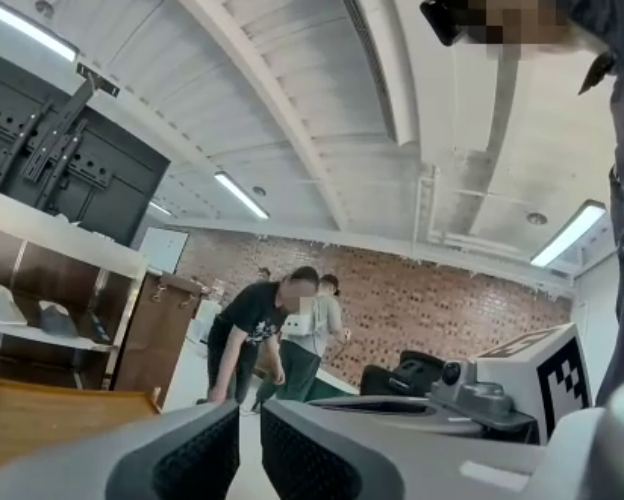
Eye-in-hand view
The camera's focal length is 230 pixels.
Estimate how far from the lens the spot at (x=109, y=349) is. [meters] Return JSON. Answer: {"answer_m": 0.462}
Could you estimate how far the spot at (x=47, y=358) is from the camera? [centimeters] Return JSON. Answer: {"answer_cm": 47.9}
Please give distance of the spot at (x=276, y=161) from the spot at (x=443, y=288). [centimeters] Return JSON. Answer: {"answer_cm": 311.5}
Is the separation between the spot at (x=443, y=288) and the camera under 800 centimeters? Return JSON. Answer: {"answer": true}
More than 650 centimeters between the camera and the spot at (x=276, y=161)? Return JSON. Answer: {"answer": false}
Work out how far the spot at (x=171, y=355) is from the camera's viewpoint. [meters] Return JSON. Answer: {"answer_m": 0.687}
